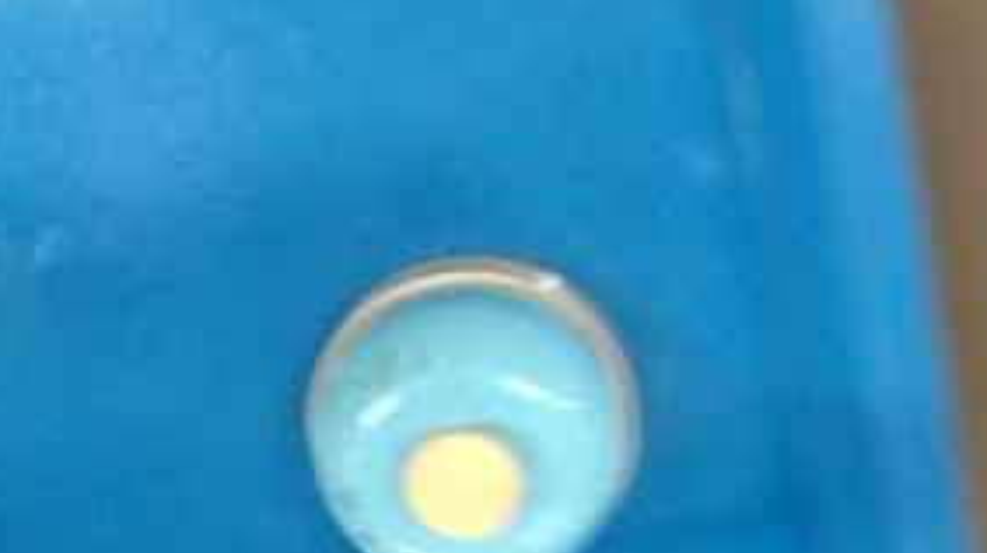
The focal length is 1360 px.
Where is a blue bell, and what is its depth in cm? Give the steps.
Position in the image: (467, 432)
Endpoints: (309, 427), (638, 427)
Apparent span = 638 - 309 = 329 px
True span ≈ 6.2 cm
Distance = focal length * true span / apparent span = 1360 * 6.2 / 329 = 25.6 cm
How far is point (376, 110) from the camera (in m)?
0.267
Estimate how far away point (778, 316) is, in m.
0.274
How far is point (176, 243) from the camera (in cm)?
27.3
